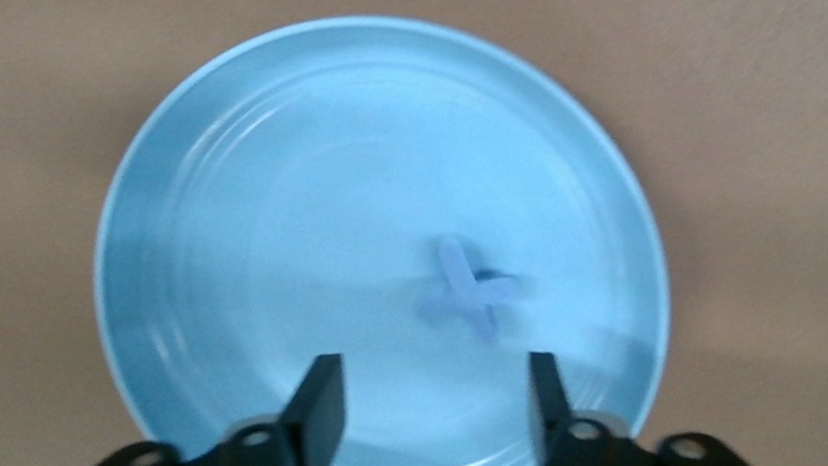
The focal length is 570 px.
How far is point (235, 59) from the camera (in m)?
0.190
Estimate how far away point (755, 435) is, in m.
0.221
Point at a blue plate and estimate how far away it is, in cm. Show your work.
Location: (343, 163)
Edges: (95, 269), (664, 269)
Apparent size = 664 - 95 = 569 px
Real size ~ 20.2 cm
Distance = focal length * real size / apparent size = 570 * 20.2 / 569 = 20.2 cm
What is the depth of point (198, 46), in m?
0.215
